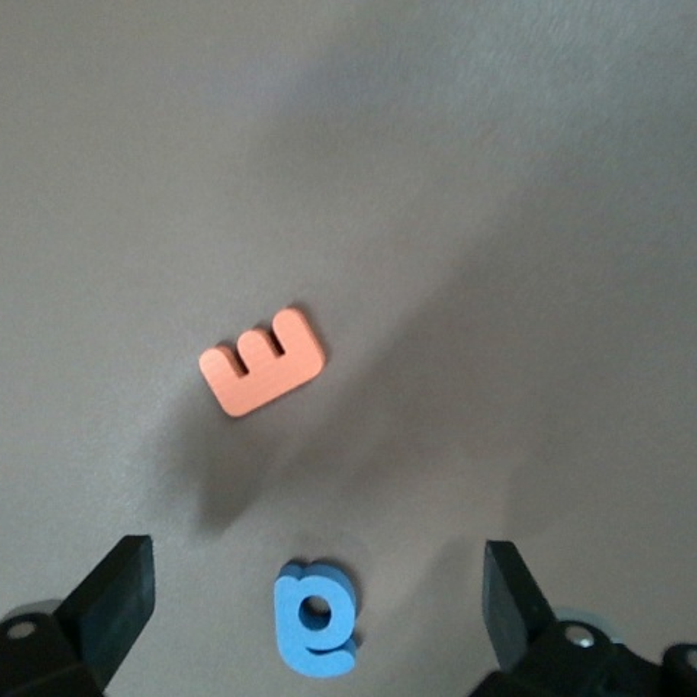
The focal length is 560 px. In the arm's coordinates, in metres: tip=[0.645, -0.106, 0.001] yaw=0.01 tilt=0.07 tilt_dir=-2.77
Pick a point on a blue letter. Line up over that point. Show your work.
Blue letter: at (315, 642)
Where the gripper would land: (320, 561)
Offset right in the image ≈ -0.001 m
Offset up in the image ≈ -0.024 m
Image right, in the arm's axes = (cos(yaw), sin(yaw)) = (cos(0.01), sin(0.01)) = (1.000, 0.010)
Image up, in the arm's axes = (-sin(yaw), cos(yaw)) = (-0.010, 1.000)
Move = offset right × image right + offset up × image up = -0.001 × (1.000, 0.010) + (-0.024) × (-0.010, 1.000) = (-0.001, -0.024) m
Target = tip + move = (0.645, -0.106) + (-0.001, -0.024) = (0.644, -0.130) m
Distance to move = √((-0.001)² + (-0.024)²) = 0.024 m
Lined up before moving (within 0.02 m)? 0.024 ≥ 0.02, so no
